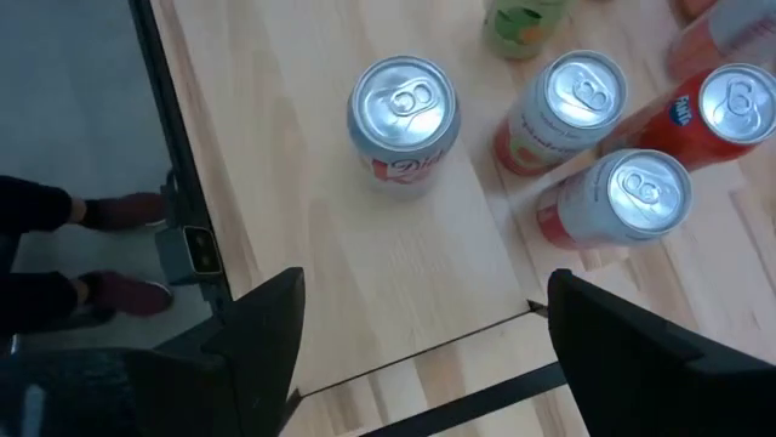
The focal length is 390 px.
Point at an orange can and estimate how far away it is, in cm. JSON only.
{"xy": [731, 35], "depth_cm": 31.0}
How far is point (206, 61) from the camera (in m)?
0.341
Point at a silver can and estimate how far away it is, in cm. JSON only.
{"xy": [403, 103], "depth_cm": 21.6}
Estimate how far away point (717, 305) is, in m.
0.357
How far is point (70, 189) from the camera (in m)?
1.246
